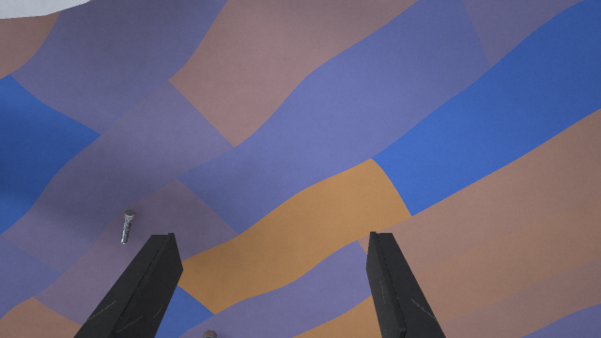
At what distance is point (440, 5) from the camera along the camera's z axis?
0.466ft

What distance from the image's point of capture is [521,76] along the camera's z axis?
0.510 ft

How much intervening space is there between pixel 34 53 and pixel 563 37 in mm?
254

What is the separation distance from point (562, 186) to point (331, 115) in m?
0.14

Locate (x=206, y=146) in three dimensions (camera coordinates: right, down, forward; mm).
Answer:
(-53, -13, 181)

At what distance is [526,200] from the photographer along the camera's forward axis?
7.45 inches

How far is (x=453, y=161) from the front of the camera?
7.05 inches

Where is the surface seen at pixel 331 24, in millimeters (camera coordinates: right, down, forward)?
(15, -67, 148)

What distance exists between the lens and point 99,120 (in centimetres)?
17.6

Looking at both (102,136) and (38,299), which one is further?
(38,299)

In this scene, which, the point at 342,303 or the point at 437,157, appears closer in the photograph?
the point at 437,157

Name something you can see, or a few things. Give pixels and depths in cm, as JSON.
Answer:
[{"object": "bolt", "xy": [127, 224], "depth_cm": 20.5}, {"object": "nut", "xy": [209, 334], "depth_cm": 25.9}]

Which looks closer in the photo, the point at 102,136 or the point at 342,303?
the point at 102,136

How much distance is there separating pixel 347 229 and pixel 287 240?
0.04 metres

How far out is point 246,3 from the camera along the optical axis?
0.475ft

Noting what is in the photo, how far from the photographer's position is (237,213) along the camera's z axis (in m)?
0.20

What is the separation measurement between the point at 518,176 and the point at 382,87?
9.7 centimetres

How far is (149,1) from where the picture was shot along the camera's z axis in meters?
0.15
